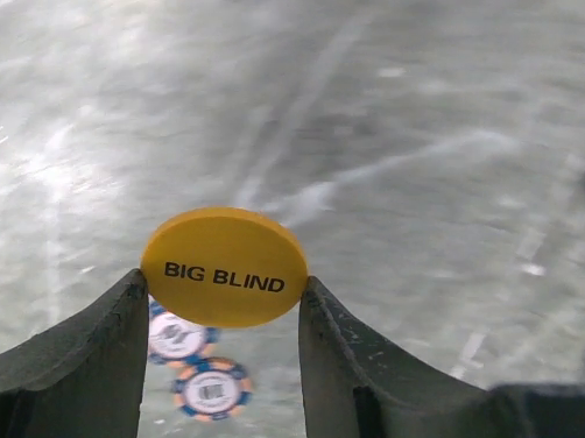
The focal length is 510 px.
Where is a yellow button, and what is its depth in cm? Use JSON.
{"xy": [224, 268], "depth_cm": 14.0}
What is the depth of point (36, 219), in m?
0.218
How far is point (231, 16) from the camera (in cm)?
19.0
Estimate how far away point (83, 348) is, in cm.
8.8
